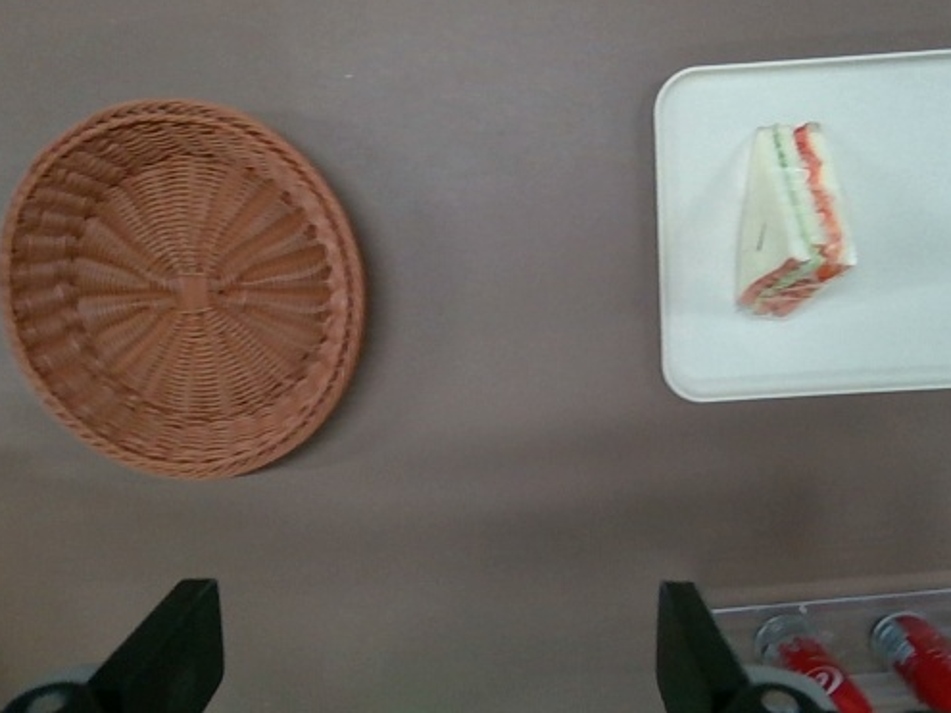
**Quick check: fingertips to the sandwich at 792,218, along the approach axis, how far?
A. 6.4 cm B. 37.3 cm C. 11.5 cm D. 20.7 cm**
B. 37.3 cm

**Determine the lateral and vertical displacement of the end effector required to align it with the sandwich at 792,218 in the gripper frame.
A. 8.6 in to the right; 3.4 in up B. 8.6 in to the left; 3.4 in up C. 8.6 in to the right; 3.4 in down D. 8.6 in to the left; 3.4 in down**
A. 8.6 in to the right; 3.4 in up

